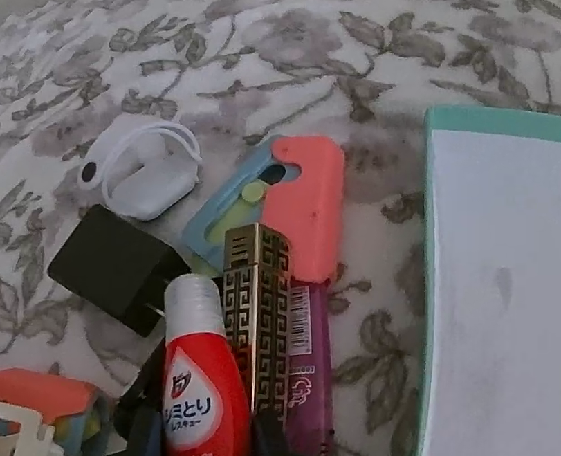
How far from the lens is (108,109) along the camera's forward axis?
0.904 ft

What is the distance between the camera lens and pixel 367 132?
0.209 m

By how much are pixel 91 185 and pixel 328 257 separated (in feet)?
0.344

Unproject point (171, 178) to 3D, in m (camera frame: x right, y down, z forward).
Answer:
(-0.054, -0.026, 0.210)

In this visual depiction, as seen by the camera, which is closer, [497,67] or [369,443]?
[369,443]

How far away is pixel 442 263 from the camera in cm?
16.2

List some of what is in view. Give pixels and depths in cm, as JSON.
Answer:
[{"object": "black charger", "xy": [115, 268], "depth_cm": 16.6}, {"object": "red stain-remover bottle", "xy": [205, 410], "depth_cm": 10.4}, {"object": "white earbud case", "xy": [149, 165], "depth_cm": 22.9}, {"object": "purple packet", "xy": [308, 355], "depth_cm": 14.6}, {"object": "gold patterned case", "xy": [260, 306], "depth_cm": 13.7}]

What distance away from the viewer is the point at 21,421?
0.126 metres

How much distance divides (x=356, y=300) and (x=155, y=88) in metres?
0.199

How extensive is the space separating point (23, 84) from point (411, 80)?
14.13 inches

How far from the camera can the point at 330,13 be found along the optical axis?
27.5 centimetres

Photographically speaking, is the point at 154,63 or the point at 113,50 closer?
the point at 154,63

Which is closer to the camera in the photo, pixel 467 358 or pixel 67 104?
pixel 467 358

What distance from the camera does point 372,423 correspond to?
0.138 m

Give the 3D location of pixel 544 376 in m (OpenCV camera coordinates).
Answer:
(0.100, 0.047, 0.129)

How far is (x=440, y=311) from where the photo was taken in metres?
0.152

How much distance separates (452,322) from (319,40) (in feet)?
0.635

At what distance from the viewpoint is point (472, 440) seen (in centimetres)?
12.4
